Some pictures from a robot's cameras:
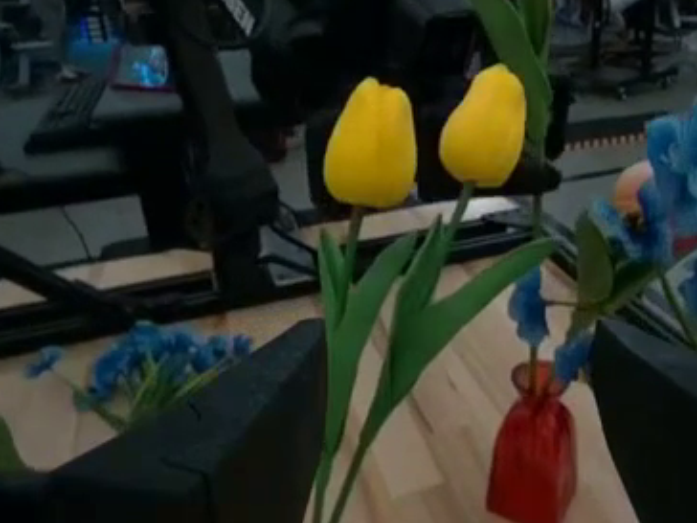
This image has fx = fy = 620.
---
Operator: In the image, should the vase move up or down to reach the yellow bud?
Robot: up
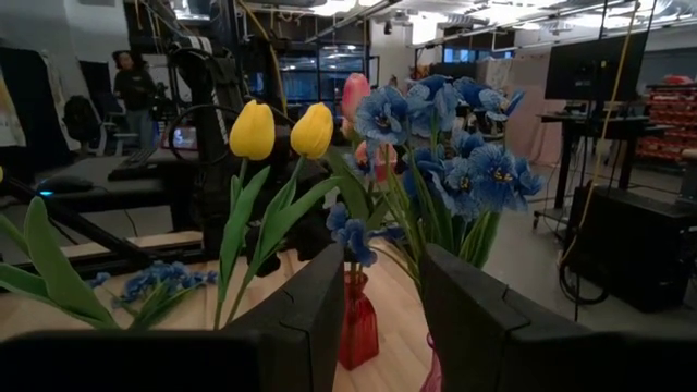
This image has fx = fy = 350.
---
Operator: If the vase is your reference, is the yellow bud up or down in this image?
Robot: up
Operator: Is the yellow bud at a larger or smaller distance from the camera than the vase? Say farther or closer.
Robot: closer
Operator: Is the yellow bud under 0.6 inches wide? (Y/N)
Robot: N
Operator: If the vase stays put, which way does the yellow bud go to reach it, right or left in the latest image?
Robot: right
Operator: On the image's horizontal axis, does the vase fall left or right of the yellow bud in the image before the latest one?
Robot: right
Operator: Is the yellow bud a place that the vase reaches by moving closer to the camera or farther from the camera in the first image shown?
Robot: closer
